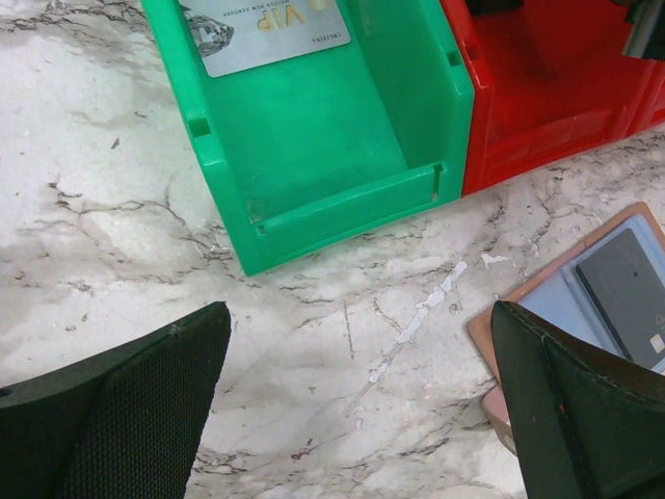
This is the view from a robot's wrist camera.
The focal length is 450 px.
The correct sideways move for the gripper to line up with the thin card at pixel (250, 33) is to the left.
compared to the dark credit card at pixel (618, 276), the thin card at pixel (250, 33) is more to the left in this shot.
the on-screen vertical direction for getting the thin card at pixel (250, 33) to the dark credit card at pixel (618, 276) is down
